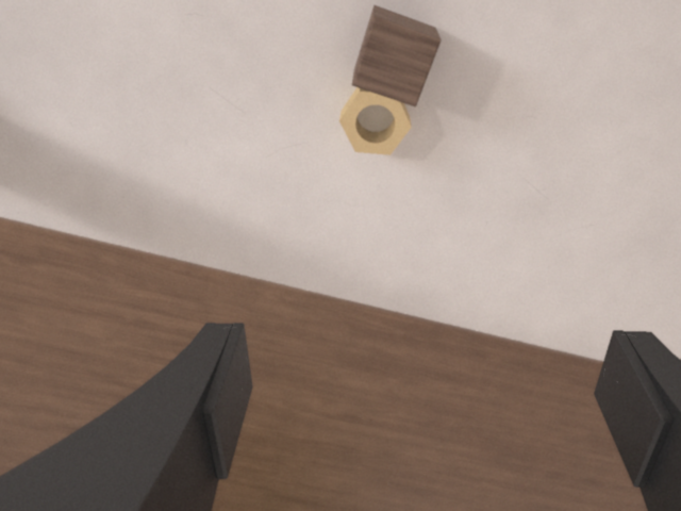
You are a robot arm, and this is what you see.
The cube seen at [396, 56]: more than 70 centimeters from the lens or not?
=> no
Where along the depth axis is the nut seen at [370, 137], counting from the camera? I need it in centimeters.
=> 35.3 centimeters
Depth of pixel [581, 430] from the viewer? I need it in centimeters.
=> 154.8 centimeters
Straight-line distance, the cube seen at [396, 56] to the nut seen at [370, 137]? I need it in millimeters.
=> 63 millimeters
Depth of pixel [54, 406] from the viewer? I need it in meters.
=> 1.601 meters
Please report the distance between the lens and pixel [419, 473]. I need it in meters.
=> 1.685 meters
